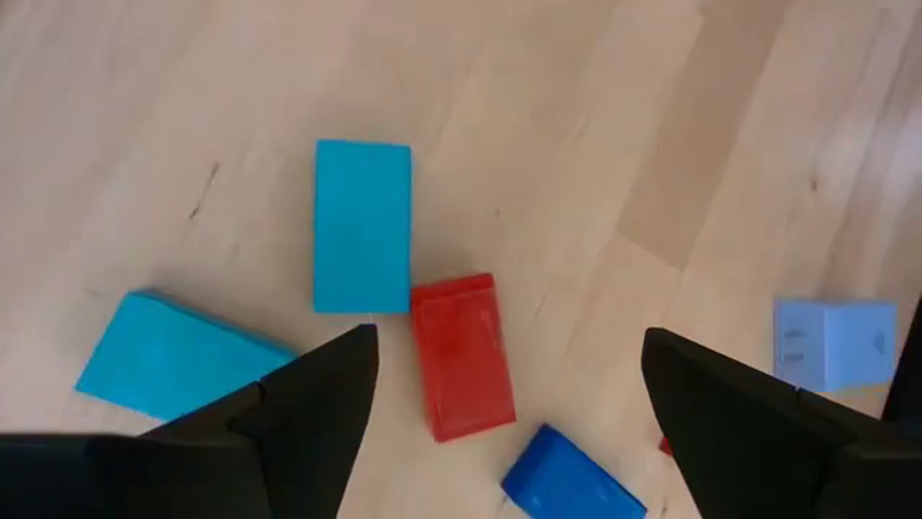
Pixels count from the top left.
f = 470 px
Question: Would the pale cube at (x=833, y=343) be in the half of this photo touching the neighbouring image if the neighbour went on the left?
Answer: no

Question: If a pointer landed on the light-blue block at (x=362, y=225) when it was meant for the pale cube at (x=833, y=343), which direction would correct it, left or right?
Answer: right

